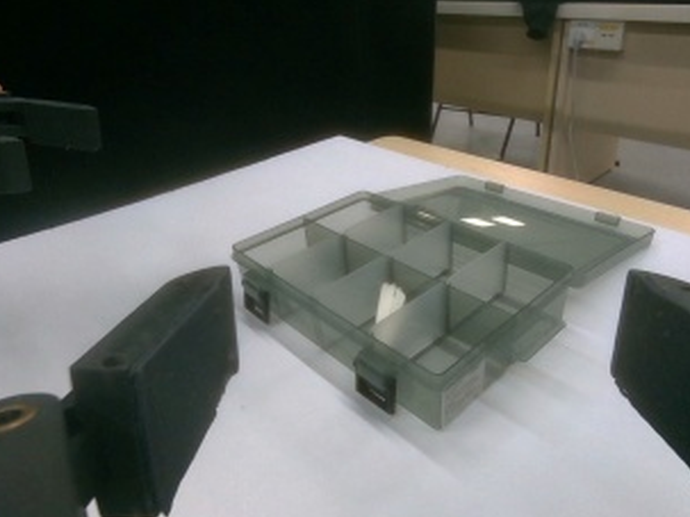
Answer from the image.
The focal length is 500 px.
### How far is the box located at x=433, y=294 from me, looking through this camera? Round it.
11 inches

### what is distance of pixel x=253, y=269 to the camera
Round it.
13 inches

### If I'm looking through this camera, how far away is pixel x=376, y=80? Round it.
50 inches

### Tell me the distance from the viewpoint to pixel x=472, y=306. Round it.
11 inches

